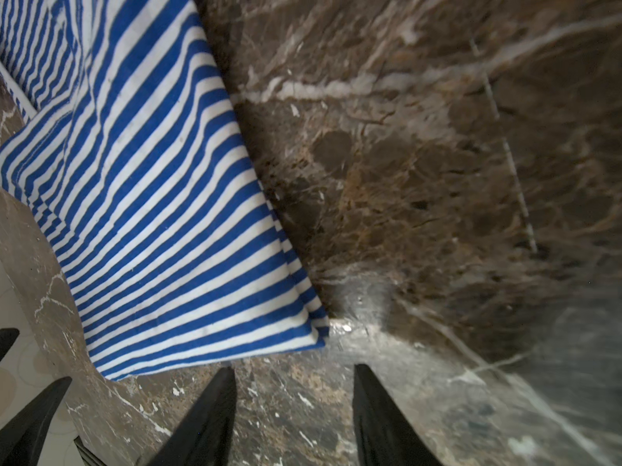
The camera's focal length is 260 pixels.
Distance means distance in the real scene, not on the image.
**What is the Euclidean distance between pixel 291,97 and pixel 512,255?**
90 millimeters.

**Seen from the camera, which is farther off, pixel 28,160 or pixel 364,34?**
Pixel 28,160.

**Quick one: depth of pixel 512,255?**
83 millimeters.

